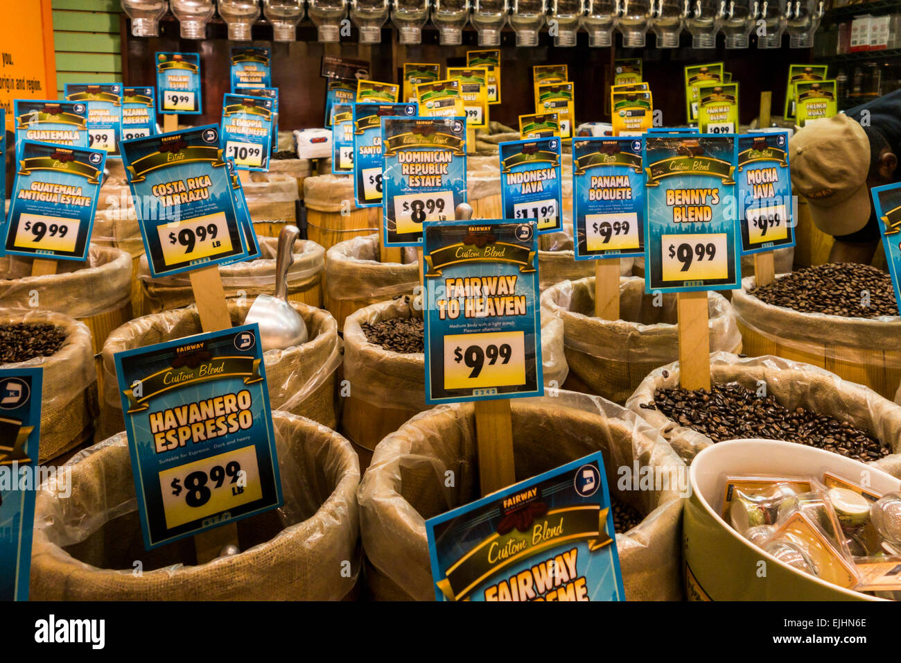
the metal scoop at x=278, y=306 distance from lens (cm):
178
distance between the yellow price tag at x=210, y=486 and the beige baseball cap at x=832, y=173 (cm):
142
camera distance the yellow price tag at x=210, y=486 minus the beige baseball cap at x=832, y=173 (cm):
-74
